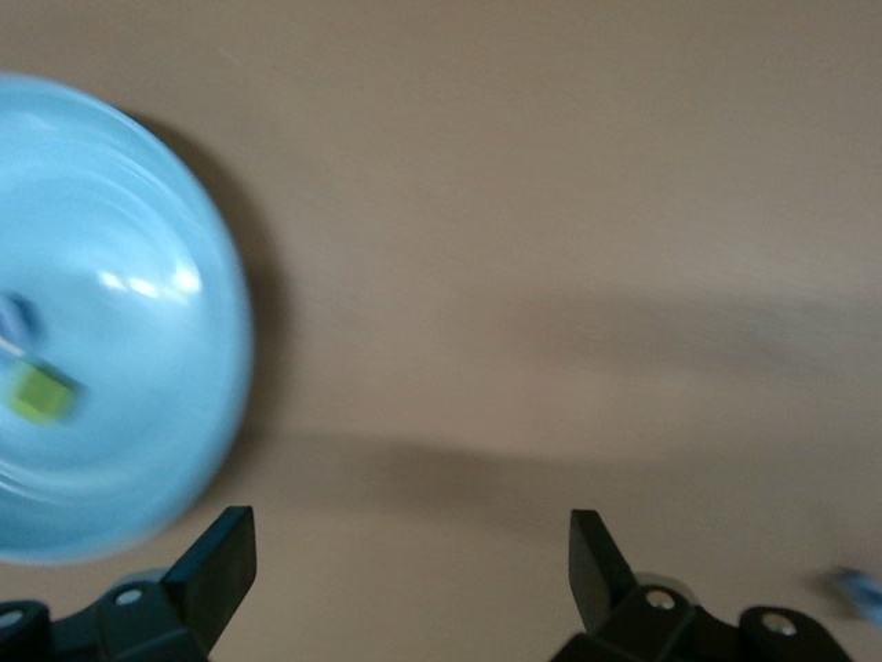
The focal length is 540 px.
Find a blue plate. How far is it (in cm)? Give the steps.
Location: (124, 379)
Opposite edges: (126, 116), (126, 545)
Apparent size = 545 - 116 = 429 px
Actual size ≈ 17.3 cm
Distance from the camera = focal length * actual size / apparent size = 540 * 17.3 / 429 = 21.8 cm
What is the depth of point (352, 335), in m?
0.23
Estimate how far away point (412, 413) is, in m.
0.23
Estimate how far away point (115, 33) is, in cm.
22.7
